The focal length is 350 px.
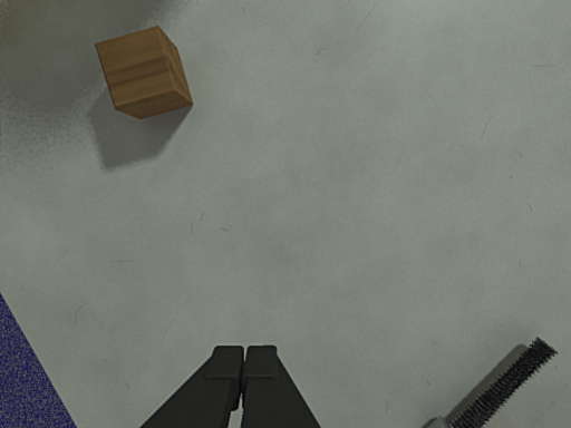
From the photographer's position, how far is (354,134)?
0.154 metres

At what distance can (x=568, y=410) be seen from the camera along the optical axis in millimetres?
168

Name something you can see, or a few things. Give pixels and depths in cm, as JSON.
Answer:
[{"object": "bolt", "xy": [501, 388], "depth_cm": 15.5}, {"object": "cube", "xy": [144, 73], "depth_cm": 12.8}]

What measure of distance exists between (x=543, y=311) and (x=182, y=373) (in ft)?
0.562

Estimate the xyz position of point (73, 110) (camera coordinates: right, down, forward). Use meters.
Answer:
(-0.093, -0.045, 0.153)

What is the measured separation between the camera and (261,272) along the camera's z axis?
161mm

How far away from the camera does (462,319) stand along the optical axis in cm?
16.3

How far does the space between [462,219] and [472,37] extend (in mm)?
78

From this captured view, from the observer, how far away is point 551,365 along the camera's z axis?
16.5 cm

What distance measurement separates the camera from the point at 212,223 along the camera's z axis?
15.8cm

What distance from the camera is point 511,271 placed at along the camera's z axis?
16.0 centimetres

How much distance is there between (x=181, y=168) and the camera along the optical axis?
15.6 cm

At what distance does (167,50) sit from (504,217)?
158 millimetres

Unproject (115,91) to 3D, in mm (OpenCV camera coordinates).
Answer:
(-62, -45, 129)

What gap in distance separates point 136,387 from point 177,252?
0.226ft
